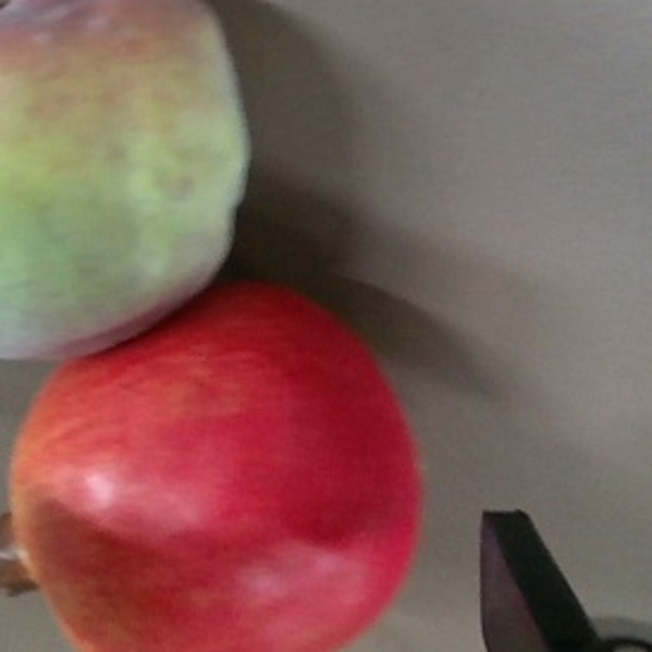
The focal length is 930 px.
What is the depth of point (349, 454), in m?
0.161
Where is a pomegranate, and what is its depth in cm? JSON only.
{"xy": [213, 519], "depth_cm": 15.3}
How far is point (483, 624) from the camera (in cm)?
14.8
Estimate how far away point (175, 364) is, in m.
0.163
